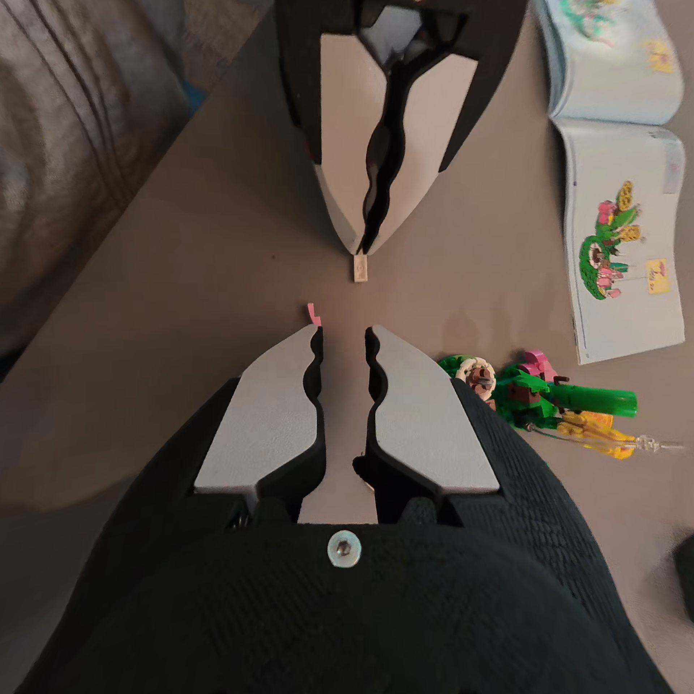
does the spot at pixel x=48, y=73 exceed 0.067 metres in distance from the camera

yes

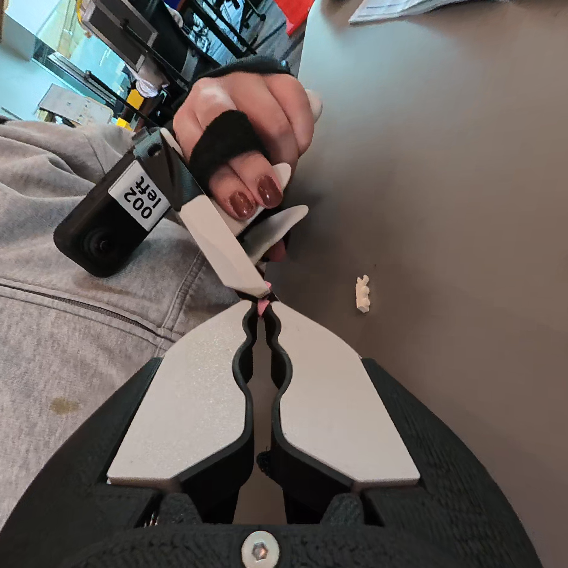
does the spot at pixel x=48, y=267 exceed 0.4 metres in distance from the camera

no

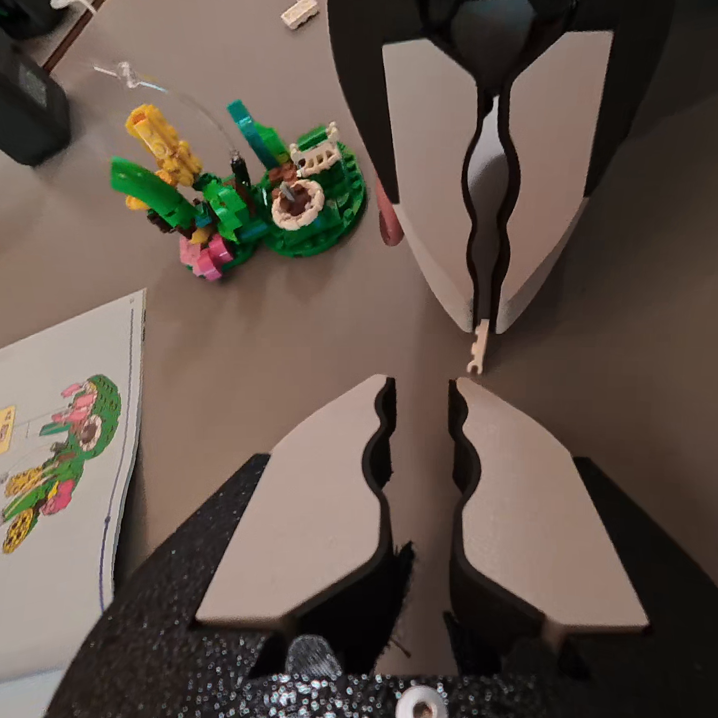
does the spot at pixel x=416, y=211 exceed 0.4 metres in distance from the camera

no

